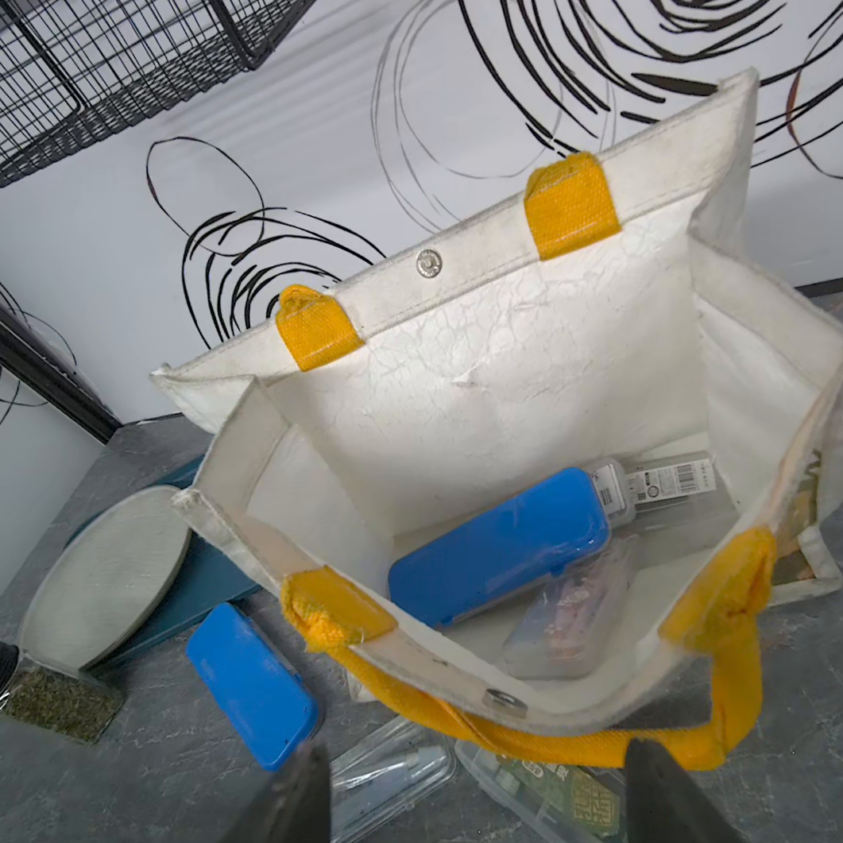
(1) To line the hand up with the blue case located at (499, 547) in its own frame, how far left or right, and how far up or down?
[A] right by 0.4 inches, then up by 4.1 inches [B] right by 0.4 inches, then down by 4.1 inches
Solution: [B] right by 0.4 inches, then down by 4.1 inches
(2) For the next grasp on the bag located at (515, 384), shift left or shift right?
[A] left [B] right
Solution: [B] right
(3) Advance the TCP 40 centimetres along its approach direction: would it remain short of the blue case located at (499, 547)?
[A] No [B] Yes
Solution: [A] No
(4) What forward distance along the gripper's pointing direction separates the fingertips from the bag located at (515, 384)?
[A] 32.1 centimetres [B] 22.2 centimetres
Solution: [B] 22.2 centimetres
